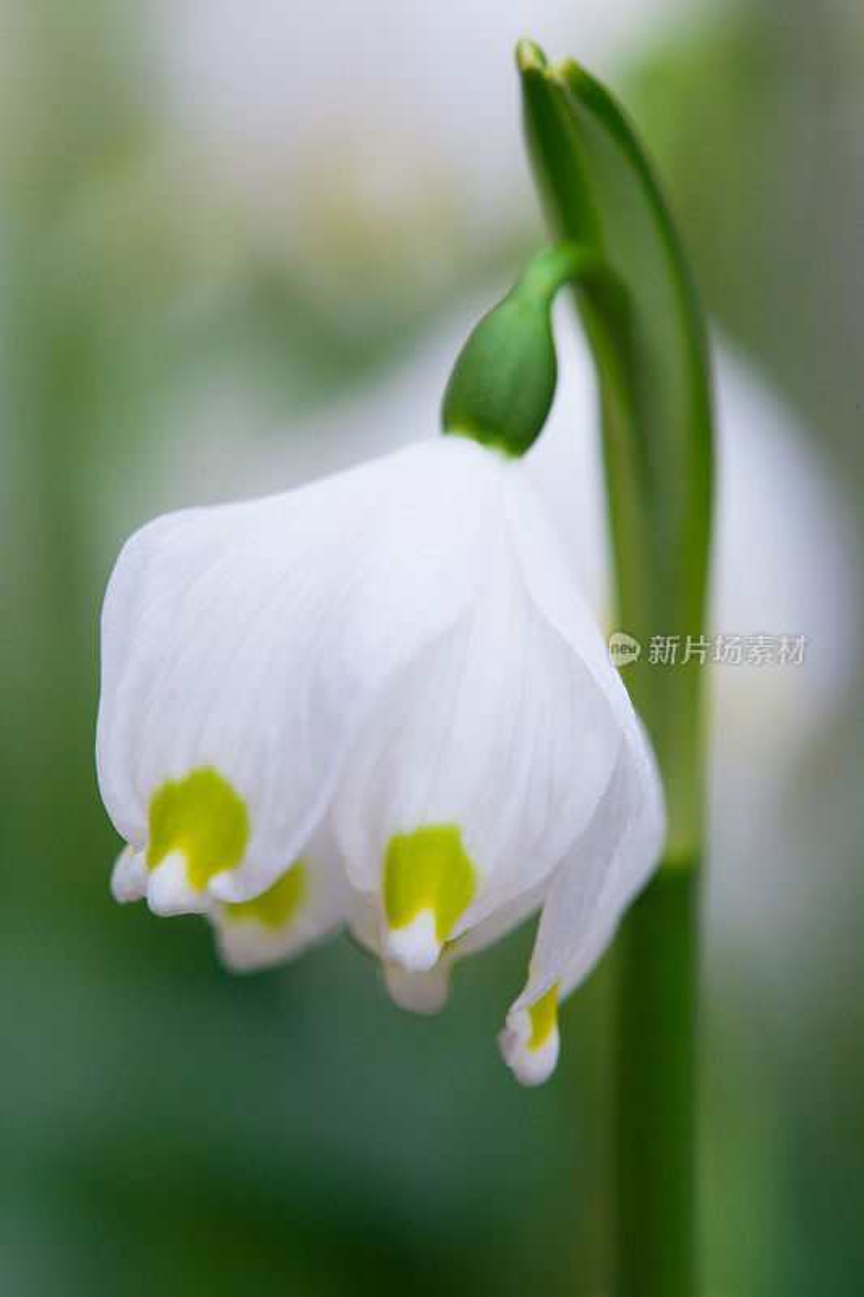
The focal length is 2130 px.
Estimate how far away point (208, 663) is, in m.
0.091
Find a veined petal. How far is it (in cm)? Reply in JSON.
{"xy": [474, 767], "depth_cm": 8.9}
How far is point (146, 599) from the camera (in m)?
0.093
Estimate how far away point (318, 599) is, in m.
0.090
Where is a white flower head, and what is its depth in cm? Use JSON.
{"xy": [370, 723], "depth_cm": 8.9}
